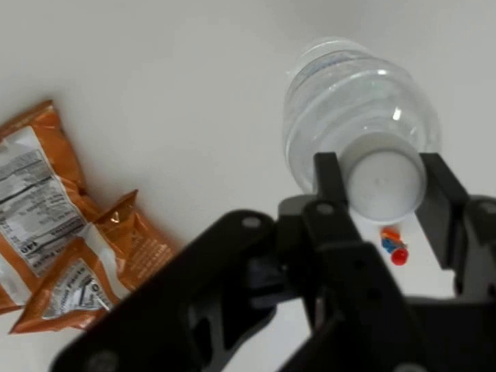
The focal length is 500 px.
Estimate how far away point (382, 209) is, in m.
0.151
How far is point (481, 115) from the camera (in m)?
0.392
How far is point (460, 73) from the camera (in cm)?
38.5
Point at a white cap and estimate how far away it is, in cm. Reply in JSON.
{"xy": [380, 162], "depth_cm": 14.6}
